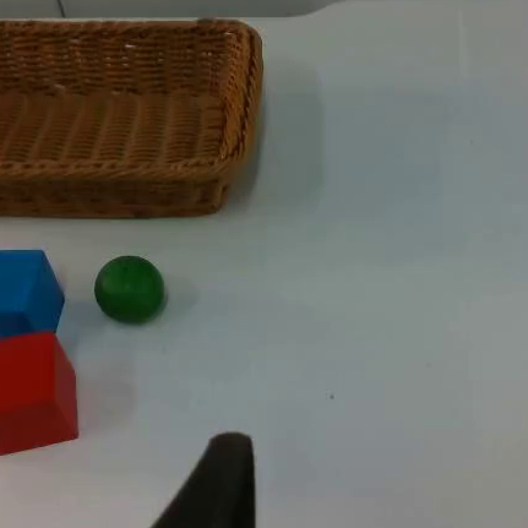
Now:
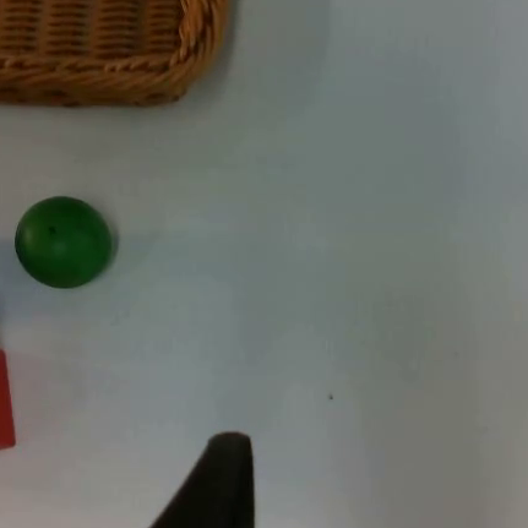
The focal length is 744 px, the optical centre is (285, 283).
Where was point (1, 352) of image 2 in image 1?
[73, 370]
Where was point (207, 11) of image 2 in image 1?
[240, 136]
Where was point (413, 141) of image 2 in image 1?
[390, 231]
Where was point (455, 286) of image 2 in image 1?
[428, 320]
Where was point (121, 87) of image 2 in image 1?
[181, 177]
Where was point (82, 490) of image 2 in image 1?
[131, 470]
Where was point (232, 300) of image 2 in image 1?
[255, 334]
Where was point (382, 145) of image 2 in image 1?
[367, 233]
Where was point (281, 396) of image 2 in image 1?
[294, 398]
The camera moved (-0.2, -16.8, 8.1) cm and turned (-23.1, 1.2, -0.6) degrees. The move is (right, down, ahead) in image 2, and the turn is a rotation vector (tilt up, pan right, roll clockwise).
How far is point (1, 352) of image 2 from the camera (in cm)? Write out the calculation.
In image 1: (73, 370)
Lens distortion: small
With the camera's turn undone = (73, 370) rotated by (23.1, -1.2, 0.6) degrees = (49, 61)
Disparity in y = 61 - 352 = -291 px
Pixels from centre = 61 - 283 = -222 px
Depth = (focal length * move down - pixels from centre * move ahead) / disparity = (744 * (-16.8) - (-222) * 8.1) / (-291) = (-12499.2 - (-1798.2)) / (-291) = -10701 / (-291) = 36.8 cm
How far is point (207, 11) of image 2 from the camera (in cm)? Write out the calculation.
In image 1: (240, 136)
Lens distortion: small
With the camera's turn undone = (240, 136) rotated by (23.1, -1.2, 0.6) degrees = (218, -225)
Disparity in y = -225 - 11 = -236 px
Pixels from centre = -225 - 283 = -508 px
Depth = (focal length * move down - pixels from centre * move ahead) / disparity = (744 * (-16.8) - (-508) * 8.1) / (-236) = (-12499.2 - (-4114.8)) / (-236) = -8384.4 / (-236) = 35.5 cm
